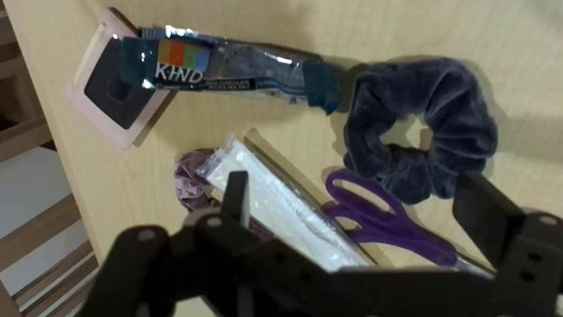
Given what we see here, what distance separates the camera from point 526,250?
0.10 metres

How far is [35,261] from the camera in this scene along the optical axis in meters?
0.70

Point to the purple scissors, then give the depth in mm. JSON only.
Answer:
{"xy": [400, 231], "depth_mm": 296}

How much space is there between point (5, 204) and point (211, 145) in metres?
1.33

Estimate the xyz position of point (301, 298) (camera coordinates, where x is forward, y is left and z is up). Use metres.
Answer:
(0.080, -0.004, -0.029)

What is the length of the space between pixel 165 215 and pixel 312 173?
0.19 m

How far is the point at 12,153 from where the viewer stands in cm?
59.9

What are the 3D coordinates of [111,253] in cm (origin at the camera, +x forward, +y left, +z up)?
(10.1, 4.4, -2.5)

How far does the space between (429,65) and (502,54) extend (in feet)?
0.13

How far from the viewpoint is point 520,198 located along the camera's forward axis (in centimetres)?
25.5

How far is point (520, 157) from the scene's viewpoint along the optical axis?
241 mm

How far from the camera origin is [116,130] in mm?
356

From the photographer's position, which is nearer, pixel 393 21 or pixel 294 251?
pixel 294 251

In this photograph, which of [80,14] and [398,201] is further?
[80,14]

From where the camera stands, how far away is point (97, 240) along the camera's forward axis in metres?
0.51

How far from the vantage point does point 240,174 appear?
0.15 metres

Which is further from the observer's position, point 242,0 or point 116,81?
point 116,81

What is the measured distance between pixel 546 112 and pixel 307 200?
173 mm
